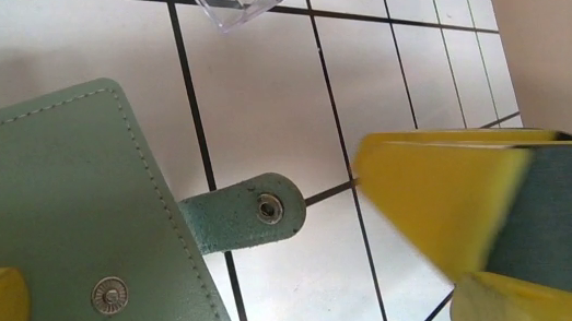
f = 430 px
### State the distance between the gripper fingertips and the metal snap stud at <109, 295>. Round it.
The metal snap stud at <109, 295> is 0.03 m away.

